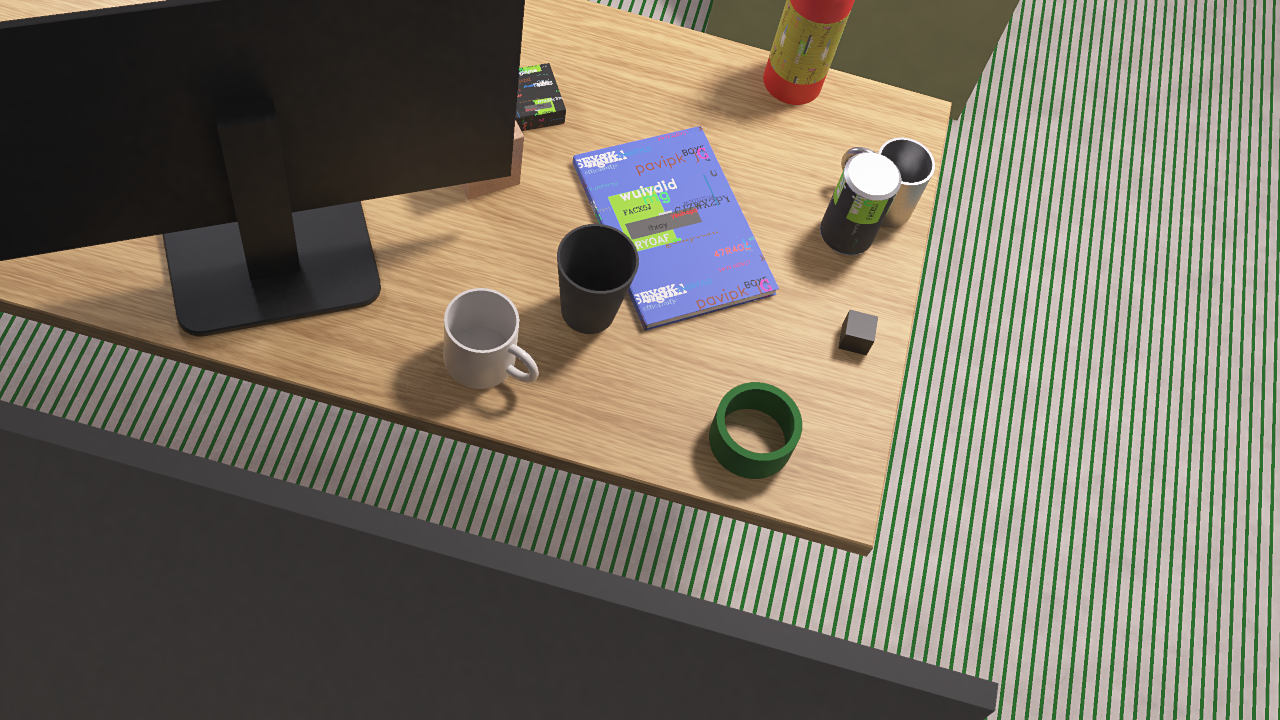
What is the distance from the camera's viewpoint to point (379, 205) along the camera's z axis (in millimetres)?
1632

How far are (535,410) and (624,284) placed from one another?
17.0 centimetres

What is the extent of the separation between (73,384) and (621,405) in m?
1.324

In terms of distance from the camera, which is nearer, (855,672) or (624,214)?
(855,672)

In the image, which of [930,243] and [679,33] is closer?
[679,33]

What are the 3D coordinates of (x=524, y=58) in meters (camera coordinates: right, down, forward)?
(-0.144, -0.375, 1.762)

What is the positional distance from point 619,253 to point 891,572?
115.7 centimetres

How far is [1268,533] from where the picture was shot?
2.621 meters

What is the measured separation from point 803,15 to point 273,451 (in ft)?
4.181

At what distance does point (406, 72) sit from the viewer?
136.6cm

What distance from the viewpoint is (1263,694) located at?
2.467 meters

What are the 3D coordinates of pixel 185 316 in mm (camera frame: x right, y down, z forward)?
(-488, -47, 1522)

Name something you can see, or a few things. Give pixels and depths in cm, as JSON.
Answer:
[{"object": "book", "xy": [676, 226], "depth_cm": 165.4}]

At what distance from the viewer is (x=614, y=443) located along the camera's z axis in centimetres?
152.6

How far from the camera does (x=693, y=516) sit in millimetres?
2489

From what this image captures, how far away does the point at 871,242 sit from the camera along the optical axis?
5.490 ft

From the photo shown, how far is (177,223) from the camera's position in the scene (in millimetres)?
1470

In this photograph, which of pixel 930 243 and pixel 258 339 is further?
pixel 930 243
